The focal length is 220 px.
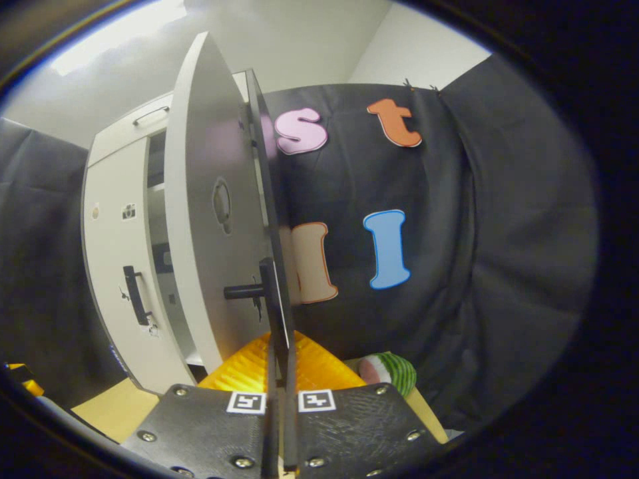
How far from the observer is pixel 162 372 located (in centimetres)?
31.2

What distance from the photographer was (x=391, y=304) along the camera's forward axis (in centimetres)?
74.7

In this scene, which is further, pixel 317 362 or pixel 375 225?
pixel 375 225

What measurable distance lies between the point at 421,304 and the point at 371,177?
1.883 feet

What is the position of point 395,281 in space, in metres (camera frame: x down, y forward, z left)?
(0.168, 0.736, -0.285)

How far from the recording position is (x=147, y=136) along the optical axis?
295 millimetres

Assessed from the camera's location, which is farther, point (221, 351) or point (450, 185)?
point (450, 185)

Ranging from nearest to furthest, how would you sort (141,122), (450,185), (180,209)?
1. (180,209)
2. (141,122)
3. (450,185)

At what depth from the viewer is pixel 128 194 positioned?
28.7cm

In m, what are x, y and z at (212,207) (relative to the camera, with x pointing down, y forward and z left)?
(-0.025, 0.129, 0.071)

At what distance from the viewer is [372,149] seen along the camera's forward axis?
0.685 metres

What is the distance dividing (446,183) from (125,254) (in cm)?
98.5

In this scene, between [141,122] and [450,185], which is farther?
[450,185]

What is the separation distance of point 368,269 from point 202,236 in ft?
2.232

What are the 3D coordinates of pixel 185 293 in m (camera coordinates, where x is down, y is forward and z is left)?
(0.033, 0.093, 0.070)

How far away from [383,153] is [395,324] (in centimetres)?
73.4

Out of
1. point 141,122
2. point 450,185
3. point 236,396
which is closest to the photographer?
point 236,396

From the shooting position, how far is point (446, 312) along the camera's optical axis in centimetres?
74.7

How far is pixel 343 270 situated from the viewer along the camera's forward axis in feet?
2.398

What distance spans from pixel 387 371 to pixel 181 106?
2.557 feet

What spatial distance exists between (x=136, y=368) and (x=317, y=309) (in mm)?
647

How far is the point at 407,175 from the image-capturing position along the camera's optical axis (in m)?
0.691

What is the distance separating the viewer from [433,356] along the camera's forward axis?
0.782 meters
